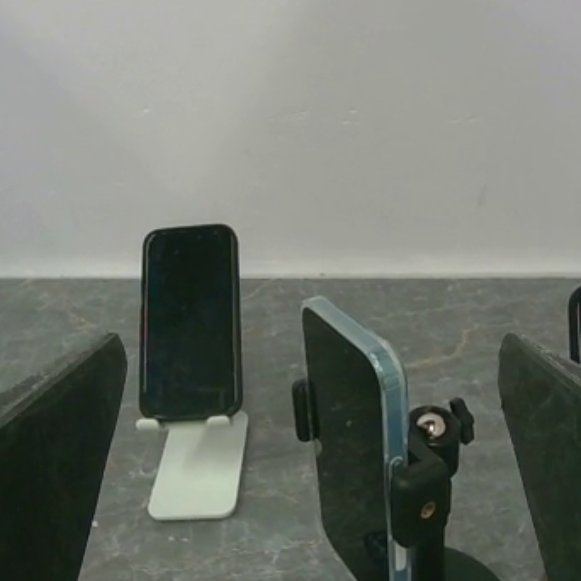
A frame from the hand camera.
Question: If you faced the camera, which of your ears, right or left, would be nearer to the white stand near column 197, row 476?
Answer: Right

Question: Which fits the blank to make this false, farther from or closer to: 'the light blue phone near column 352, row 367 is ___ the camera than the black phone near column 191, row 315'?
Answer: Farther from

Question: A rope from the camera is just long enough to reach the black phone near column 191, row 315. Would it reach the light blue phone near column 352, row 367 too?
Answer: Yes

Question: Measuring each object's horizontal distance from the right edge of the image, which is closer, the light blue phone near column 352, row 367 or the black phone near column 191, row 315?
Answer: The light blue phone

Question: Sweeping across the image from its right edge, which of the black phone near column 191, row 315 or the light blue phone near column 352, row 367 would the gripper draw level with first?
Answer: The light blue phone

